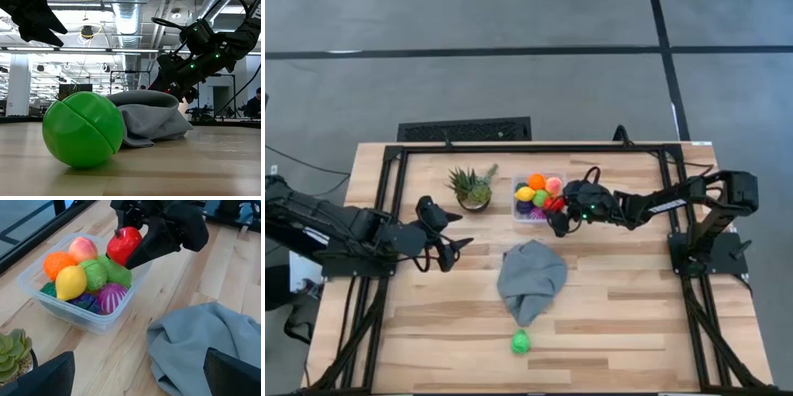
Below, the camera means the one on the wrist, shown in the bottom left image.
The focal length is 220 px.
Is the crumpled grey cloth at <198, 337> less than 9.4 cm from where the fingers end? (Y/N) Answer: N
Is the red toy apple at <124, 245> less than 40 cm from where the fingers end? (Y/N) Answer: Y
